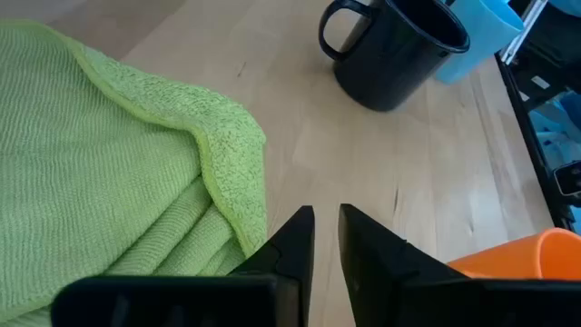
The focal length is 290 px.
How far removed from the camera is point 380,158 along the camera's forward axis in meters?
0.27

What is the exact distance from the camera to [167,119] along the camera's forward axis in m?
0.16

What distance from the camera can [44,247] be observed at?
0.12 m

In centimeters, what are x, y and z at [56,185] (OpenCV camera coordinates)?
(-10.4, 0.8, 12.8)

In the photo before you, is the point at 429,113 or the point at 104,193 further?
the point at 429,113

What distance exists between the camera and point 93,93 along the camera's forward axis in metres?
0.17

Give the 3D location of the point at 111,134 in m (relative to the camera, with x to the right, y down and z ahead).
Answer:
(-0.099, -0.018, 0.159)

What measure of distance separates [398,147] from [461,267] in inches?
5.11

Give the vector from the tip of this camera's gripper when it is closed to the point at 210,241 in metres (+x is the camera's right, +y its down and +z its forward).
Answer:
(-0.050, 0.016, 0.030)

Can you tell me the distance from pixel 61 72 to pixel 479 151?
0.41m

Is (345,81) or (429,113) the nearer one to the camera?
(345,81)

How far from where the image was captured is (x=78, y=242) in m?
0.12

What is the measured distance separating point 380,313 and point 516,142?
0.47 metres

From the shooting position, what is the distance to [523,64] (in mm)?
645

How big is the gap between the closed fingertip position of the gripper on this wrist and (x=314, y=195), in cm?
10.4

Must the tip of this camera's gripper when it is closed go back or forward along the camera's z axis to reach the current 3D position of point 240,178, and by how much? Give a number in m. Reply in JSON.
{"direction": "forward", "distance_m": 0.060}

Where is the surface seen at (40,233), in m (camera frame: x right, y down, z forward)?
(-0.102, 0.027, 0.117)

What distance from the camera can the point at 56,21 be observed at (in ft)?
0.63

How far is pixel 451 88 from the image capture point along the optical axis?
409 millimetres

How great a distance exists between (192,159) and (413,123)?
25.4 cm

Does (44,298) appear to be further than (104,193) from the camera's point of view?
No

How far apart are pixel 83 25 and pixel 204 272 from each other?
0.19 m

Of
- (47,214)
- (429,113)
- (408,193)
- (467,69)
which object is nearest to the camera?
(47,214)

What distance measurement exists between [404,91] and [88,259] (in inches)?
10.70

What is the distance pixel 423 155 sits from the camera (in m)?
0.30

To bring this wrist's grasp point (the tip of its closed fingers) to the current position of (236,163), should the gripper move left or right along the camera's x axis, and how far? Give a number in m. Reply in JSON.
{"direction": "left", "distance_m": 0.043}

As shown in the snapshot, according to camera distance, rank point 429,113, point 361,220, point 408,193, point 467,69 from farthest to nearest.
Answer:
point 467,69
point 429,113
point 408,193
point 361,220
